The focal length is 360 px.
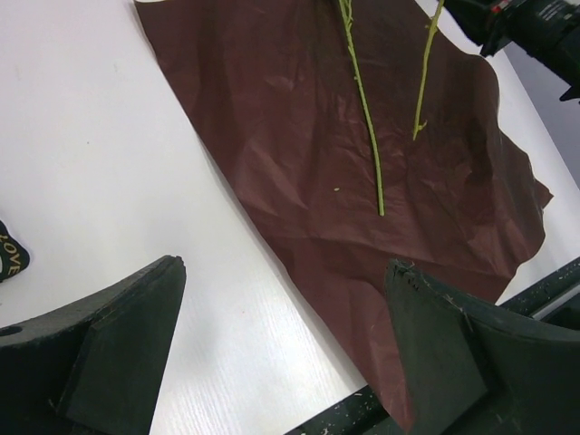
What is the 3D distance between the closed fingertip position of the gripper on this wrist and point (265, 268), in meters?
0.223

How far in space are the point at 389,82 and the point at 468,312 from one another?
1.713 ft

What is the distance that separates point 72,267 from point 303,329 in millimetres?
220

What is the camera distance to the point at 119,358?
0.091 m

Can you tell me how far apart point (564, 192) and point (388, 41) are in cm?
43.0

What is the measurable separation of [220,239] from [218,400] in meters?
0.147

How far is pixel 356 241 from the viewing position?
0.422 meters

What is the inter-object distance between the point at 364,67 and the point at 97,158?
39.0cm

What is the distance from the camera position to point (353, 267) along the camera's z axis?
0.404 meters

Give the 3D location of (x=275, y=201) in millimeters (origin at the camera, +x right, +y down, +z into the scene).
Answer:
(-17, -20, 391)

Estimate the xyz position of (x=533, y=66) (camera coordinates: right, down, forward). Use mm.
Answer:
(502, -317, 728)

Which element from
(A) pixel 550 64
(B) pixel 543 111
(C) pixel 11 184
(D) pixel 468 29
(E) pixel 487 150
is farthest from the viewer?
(B) pixel 543 111

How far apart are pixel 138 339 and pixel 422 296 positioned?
0.276 ft

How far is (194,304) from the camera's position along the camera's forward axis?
1.083 feet

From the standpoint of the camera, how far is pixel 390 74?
54.9 cm

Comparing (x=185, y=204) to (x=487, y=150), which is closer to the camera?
(x=185, y=204)

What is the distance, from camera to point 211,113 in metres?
0.392

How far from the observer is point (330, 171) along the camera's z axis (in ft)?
1.443

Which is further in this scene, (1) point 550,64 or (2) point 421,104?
(2) point 421,104

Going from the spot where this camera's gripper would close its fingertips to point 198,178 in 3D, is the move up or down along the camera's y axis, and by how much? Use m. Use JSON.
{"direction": "up", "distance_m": 0.060}

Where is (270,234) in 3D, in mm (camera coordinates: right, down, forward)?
(-21, 16, 375)

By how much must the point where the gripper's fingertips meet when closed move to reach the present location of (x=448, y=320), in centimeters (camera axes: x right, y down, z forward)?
(4.3, 0.7, -6.0)

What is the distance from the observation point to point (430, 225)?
48.0 cm

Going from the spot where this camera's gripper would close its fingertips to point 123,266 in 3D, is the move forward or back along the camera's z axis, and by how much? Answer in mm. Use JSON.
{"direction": "forward", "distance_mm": 166}

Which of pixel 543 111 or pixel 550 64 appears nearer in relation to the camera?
pixel 550 64

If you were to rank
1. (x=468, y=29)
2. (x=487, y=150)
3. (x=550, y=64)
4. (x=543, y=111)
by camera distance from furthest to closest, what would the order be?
(x=543, y=111)
(x=487, y=150)
(x=468, y=29)
(x=550, y=64)

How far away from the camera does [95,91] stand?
1.167ft
